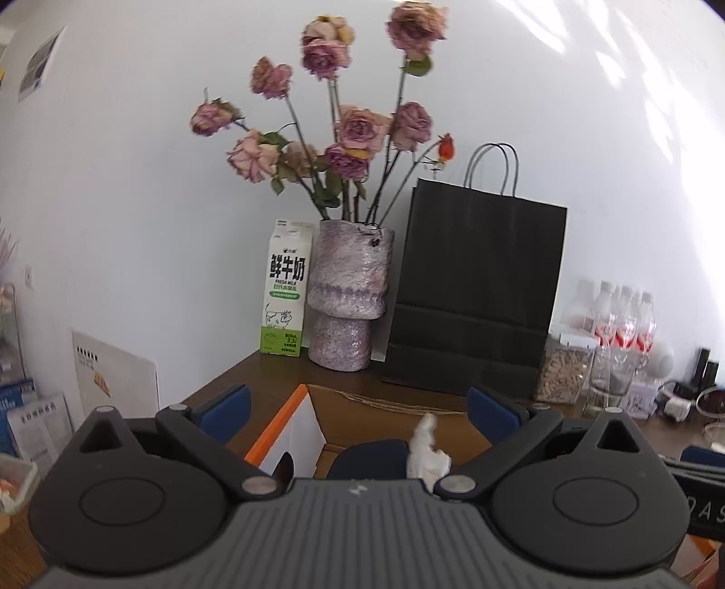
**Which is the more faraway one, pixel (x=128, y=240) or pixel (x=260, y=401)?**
Pixel (x=128, y=240)

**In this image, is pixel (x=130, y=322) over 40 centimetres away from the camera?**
Yes

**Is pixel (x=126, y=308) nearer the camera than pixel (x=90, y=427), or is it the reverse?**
Pixel (x=90, y=427)

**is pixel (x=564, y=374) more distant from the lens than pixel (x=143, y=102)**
No

